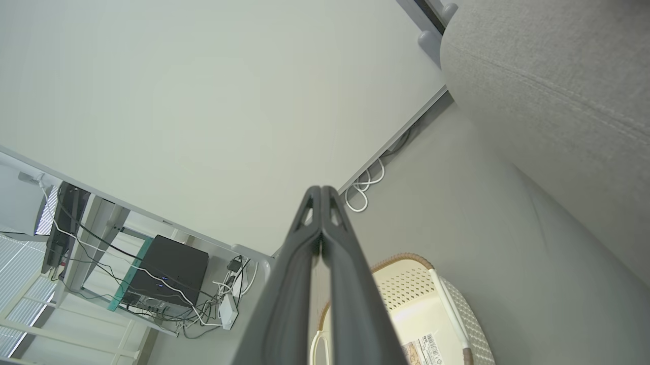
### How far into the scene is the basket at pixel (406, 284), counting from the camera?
~505 millimetres.

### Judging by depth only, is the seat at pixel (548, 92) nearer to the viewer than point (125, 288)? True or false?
True.

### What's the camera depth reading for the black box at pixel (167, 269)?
~1879 millimetres.

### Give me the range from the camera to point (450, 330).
~453 millimetres.

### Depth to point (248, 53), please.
~604 millimetres.

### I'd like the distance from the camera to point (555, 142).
~207 millimetres.

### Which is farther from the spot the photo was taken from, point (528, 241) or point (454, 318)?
Point (528, 241).

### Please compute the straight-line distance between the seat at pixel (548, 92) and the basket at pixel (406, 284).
~421 millimetres.

